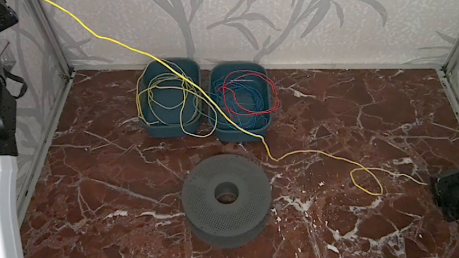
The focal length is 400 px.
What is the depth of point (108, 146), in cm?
106.2
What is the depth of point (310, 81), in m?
1.216
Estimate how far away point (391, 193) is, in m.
0.974
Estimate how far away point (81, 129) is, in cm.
109.7
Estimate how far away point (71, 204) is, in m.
0.957
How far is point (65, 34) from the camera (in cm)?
118.8
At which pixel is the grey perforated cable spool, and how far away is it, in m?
(226, 198), 0.960 m
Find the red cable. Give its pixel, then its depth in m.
(227, 89), 1.063 m
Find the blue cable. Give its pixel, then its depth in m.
(244, 100), 1.165 m
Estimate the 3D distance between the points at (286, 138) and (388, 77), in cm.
39.2
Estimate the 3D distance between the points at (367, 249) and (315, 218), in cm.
12.8
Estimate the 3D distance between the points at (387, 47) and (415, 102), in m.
0.201
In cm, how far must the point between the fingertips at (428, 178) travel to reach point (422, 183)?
2.2
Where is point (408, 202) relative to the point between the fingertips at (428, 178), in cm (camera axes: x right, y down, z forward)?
-1.9, 6.9, 5.7
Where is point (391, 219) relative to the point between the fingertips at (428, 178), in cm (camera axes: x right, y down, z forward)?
-7.0, 10.1, 3.0
